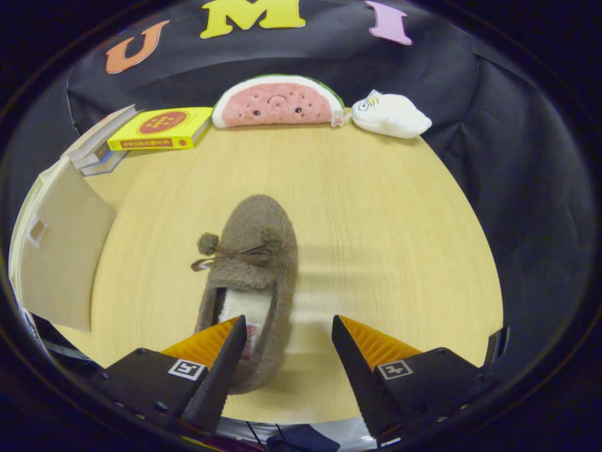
the depth at the table at 392,238, in m? Just the number.
0.266

Which of pixel 209,164 and pixel 429,247 is at the front, depth-wise?
pixel 429,247

So how far away from us is pixel 143,155 in this picture, in m? Just the number.
0.355

